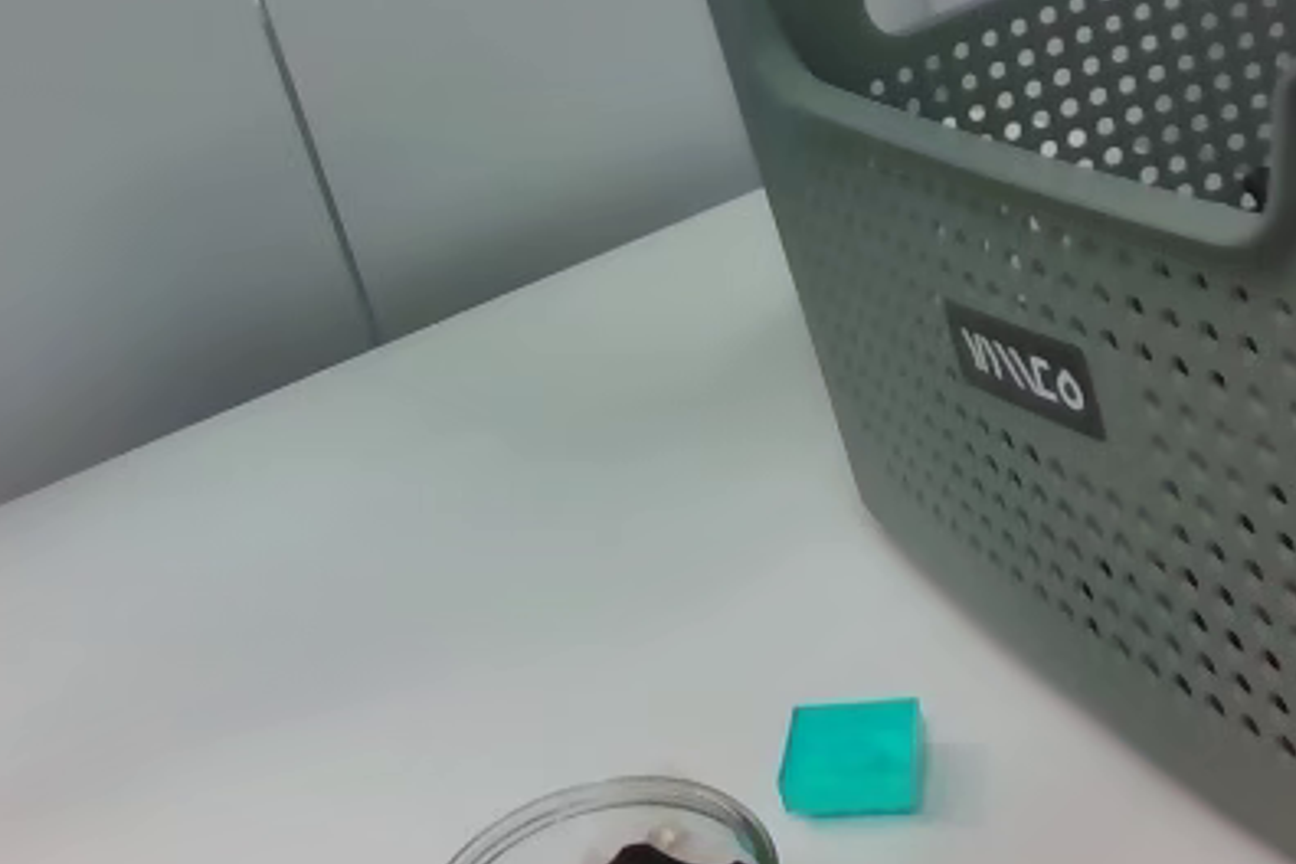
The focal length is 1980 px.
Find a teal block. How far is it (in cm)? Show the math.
Pixel: (855, 757)
Endpoints: (782, 762), (925, 755)
Apparent size = sqrt((925 - 782)^2 + (762 - 755)^2) = 143 px
Real size: about 3.6 cm
Depth = focal length * real size / apparent size = 1980 * 3.6 / 143 = 49.8 cm
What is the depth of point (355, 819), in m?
0.562
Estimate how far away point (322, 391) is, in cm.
87.0
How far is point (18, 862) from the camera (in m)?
0.602
